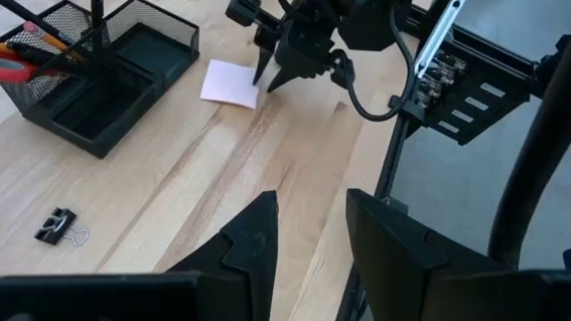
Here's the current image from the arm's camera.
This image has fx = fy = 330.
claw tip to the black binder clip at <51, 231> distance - 12.0 inches
